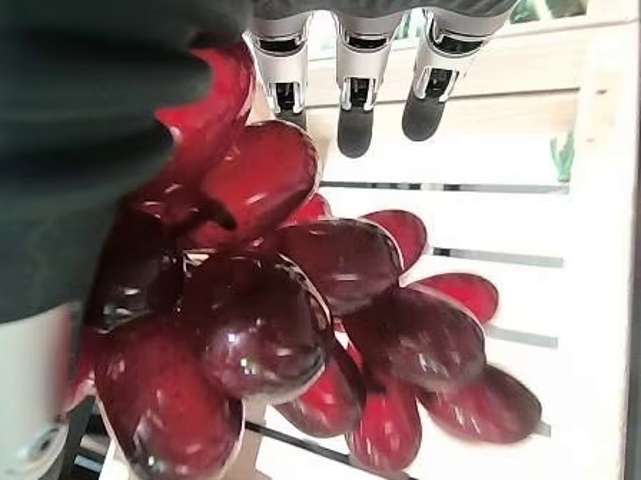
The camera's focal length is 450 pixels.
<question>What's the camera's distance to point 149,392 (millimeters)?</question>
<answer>76 mm.</answer>
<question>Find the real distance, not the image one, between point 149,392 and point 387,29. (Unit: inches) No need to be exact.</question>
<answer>4 in.</answer>
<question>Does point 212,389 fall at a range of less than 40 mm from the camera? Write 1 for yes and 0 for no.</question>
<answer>0</answer>
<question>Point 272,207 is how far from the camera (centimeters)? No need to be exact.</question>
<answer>9 cm.</answer>
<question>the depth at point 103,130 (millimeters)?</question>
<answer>59 mm.</answer>
